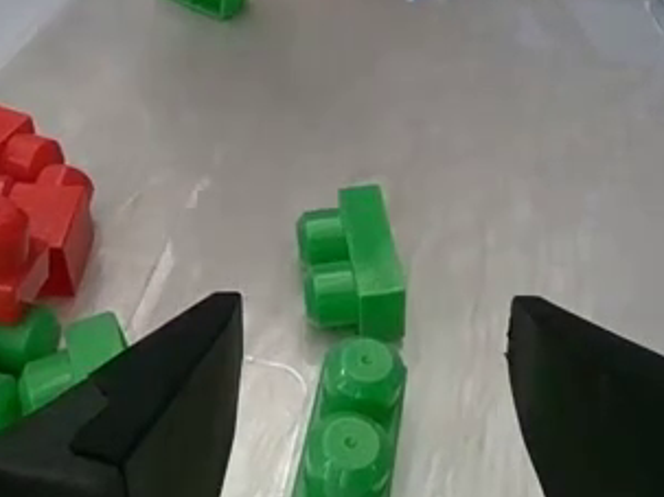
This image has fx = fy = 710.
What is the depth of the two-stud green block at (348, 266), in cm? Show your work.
Actual size ~ 4.1 cm
Endpoints: (303, 272), (399, 260)
Size in pixels = sqrt((399 - 303)**2 + (272 - 260)**2) = 97 px
Distance from the camera = focal length * actual size / size in pixels = 710 * 4.1 / 97 = 30.0 cm
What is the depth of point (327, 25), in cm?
50.6
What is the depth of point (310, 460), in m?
0.23
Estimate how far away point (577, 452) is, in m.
0.08
